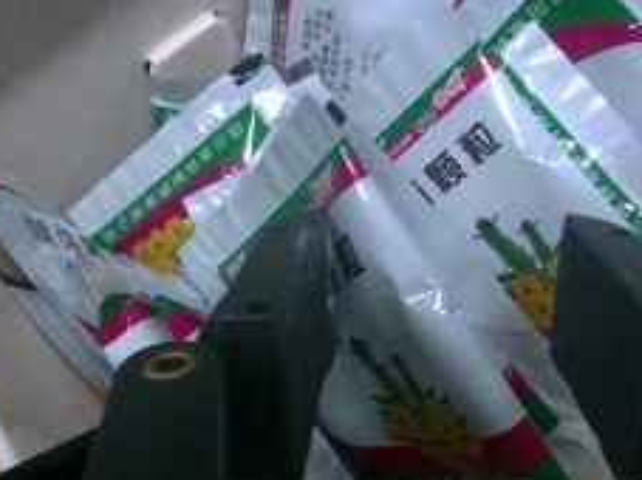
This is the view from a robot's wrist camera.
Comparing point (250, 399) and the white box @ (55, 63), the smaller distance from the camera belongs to point (250, 399).
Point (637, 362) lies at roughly 7.0 cm from the camera.
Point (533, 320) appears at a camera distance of 10.5 cm.
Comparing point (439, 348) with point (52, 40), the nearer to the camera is point (439, 348).
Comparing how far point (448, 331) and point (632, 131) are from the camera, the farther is point (632, 131).
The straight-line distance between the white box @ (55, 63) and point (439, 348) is 12.0 cm.
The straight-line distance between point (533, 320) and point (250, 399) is 5.7 cm.
